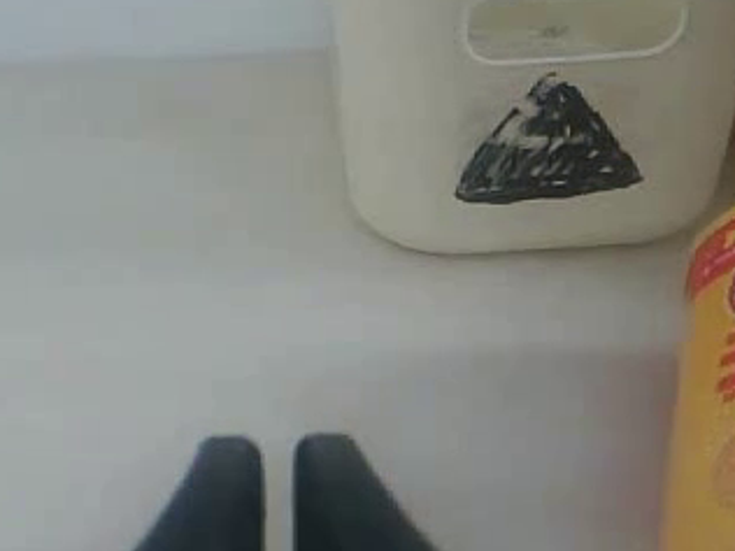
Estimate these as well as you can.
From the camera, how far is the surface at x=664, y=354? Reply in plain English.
43.2cm or so.

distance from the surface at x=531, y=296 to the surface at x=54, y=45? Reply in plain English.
35.3cm or so.

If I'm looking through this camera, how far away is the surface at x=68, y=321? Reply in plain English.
I'd say 45.0cm.

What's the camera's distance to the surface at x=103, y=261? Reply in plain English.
The surface at x=103, y=261 sits about 48.7cm away.

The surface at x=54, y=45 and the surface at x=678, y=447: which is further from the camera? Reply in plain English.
The surface at x=54, y=45 is deeper.

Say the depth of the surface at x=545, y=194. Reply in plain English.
Its depth is about 46.2cm.

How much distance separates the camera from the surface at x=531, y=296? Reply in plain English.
Around 46.4cm.

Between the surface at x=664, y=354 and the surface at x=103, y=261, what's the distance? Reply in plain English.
About 23.2cm apart.

